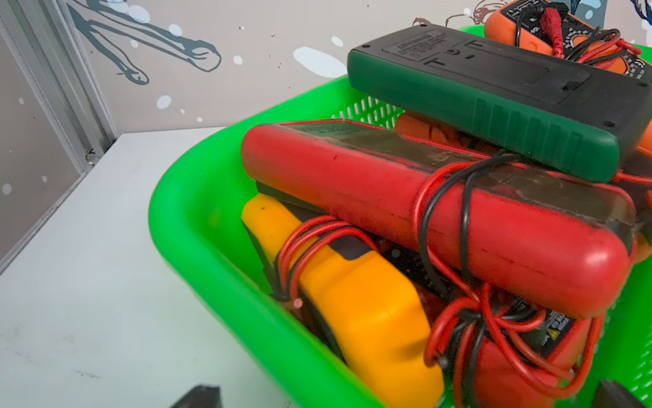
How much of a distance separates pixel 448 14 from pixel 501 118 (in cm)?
31.4

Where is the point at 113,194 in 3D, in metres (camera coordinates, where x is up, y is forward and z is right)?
(0.010, 0.391, -0.181)

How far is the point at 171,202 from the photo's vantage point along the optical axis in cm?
19.9

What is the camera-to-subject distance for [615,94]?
0.551ft

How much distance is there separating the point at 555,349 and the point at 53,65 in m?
0.511

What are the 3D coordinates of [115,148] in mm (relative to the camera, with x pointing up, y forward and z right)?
(56, 455, -210)

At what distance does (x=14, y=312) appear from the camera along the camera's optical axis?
0.986 ft

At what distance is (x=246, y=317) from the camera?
14.2cm

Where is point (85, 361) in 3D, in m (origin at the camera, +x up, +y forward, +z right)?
(-0.083, 0.262, -0.132)

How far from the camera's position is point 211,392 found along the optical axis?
100 mm

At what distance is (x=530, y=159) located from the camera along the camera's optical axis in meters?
0.175

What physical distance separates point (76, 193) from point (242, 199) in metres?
0.232

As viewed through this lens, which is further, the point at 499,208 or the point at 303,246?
the point at 303,246

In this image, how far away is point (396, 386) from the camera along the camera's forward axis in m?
0.136

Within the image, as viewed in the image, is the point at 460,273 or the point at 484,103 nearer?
the point at 460,273

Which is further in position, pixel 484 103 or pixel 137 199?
pixel 137 199

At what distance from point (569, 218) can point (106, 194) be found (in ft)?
1.263

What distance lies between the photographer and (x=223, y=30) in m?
0.459

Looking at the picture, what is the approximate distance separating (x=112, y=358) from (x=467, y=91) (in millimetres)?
246

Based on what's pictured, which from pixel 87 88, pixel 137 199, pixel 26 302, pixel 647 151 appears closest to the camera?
pixel 647 151

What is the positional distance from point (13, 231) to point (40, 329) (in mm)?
192

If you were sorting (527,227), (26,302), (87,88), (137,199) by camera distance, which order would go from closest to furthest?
1. (527,227)
2. (26,302)
3. (137,199)
4. (87,88)

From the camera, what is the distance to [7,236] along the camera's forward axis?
0.426 metres
